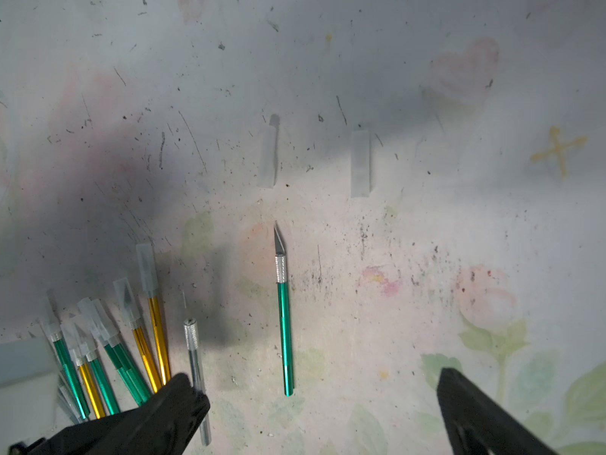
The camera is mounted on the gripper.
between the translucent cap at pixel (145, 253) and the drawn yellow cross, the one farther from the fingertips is the translucent cap.
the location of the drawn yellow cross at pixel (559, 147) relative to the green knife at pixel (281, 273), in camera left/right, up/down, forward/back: 16.6cm to the right, 7.6cm up and 5.7cm back
